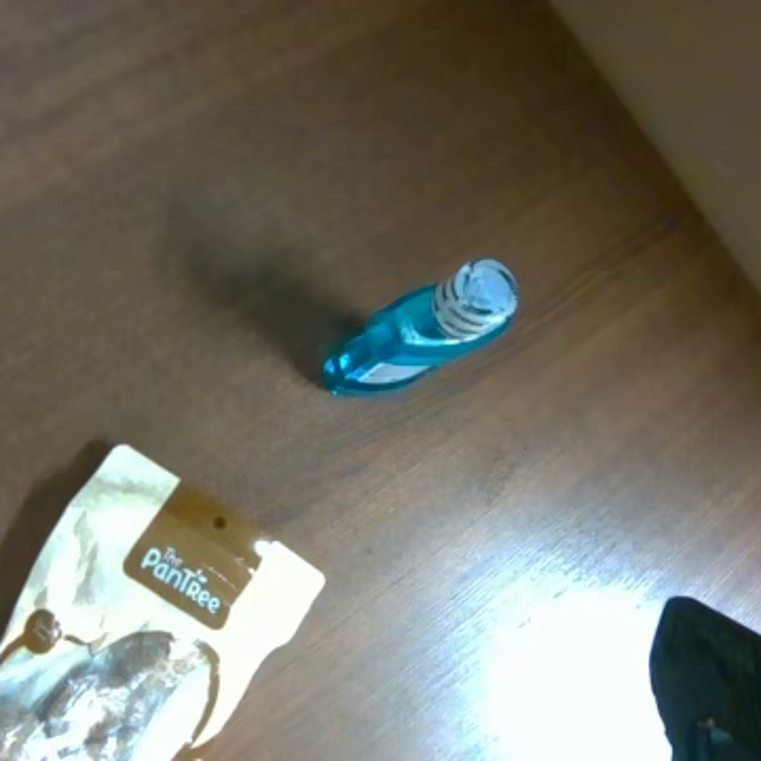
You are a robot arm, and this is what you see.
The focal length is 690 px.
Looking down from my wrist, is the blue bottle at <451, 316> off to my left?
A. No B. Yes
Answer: A
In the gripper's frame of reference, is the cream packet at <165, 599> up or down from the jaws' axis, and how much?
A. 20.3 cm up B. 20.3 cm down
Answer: B
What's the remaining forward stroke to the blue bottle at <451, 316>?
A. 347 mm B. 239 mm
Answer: B
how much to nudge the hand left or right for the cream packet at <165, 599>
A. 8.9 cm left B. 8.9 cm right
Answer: A
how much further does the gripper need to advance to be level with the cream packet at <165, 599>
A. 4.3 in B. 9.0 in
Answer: B
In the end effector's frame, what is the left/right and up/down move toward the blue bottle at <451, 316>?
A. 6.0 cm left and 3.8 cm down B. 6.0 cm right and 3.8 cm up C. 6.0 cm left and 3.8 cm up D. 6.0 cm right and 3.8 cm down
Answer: D
